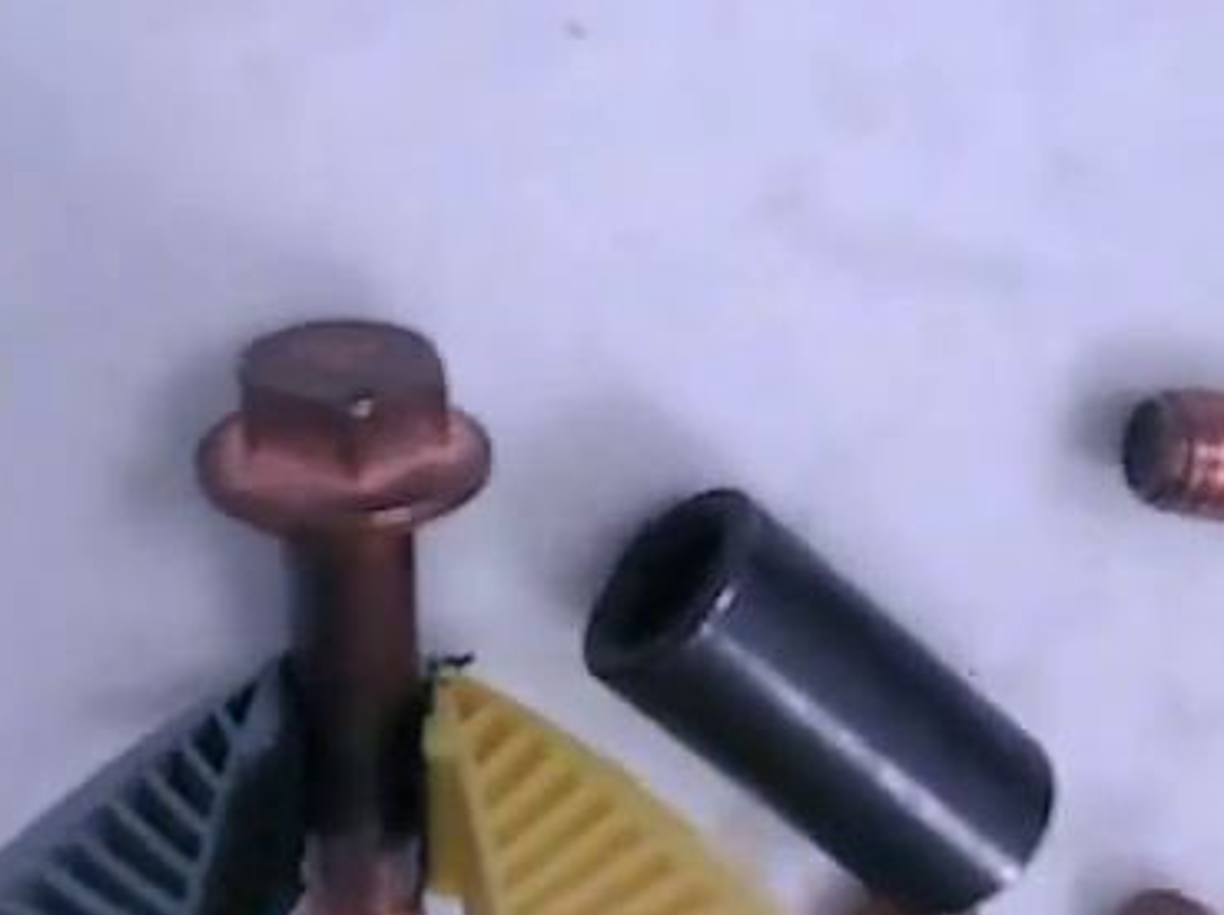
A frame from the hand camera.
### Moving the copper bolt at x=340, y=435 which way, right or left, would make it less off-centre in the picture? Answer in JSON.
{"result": "right"}

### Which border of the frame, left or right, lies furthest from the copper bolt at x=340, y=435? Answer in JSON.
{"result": "right"}

